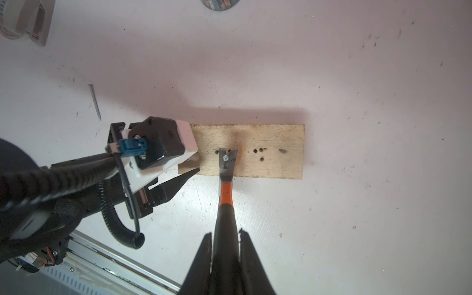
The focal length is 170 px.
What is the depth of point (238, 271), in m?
0.068
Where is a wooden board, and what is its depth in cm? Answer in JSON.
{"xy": [279, 139], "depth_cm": 25.2}
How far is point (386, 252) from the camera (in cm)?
28.4
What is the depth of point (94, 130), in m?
0.339
